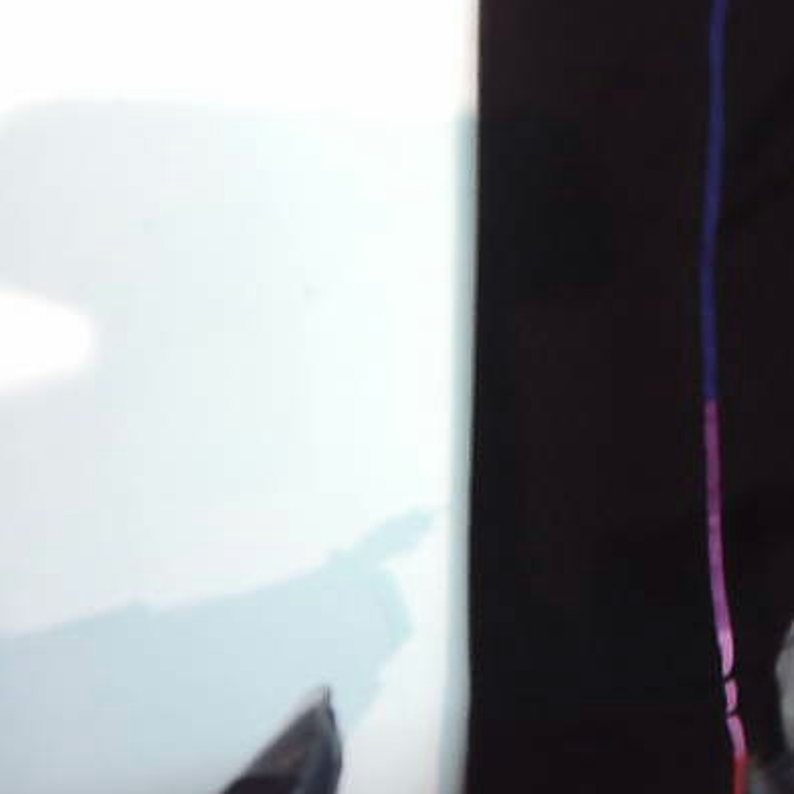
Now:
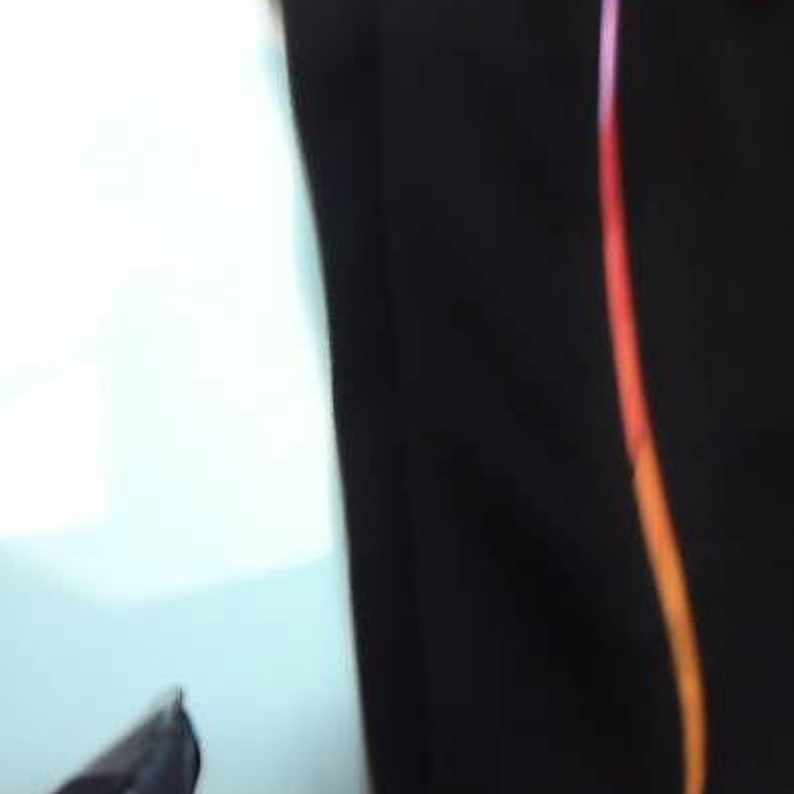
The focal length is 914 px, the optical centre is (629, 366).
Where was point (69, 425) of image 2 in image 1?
out of view
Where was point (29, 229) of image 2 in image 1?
out of view
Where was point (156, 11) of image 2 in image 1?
out of view
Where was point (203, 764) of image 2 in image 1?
on the gripper
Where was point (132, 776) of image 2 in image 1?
on the gripper
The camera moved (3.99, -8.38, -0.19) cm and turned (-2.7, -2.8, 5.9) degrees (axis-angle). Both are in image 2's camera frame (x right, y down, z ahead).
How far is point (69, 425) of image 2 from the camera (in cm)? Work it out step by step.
Match in image 1: out of view, so can't triangulate
Estimated depth ≈ 13.2 cm
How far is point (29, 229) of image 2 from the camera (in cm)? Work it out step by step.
Match in image 1: out of view, so can't triangulate
Estimated depth ≈ 12.9 cm
